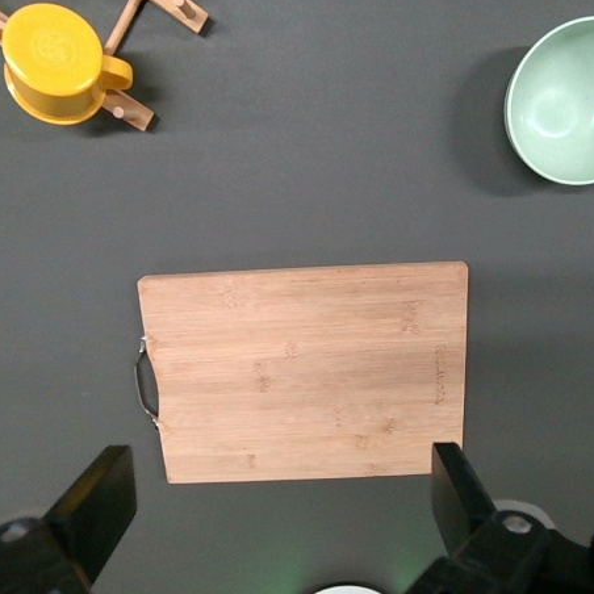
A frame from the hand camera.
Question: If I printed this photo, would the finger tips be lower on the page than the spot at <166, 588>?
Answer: No.

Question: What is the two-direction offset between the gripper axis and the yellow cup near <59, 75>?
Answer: It's 17.9 cm to the left and 19.7 cm up in the gripper's frame.

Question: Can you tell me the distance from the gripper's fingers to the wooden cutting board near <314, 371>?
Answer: Distance is 37.1 cm.

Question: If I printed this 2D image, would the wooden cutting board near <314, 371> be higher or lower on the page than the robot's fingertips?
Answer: In the 2D image, the wooden cutting board near <314, 371> appears higher than the robot's fingertips.

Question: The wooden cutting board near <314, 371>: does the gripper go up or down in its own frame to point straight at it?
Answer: It's down.

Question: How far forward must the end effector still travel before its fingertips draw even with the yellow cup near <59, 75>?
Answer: I'd say 22.5 cm.

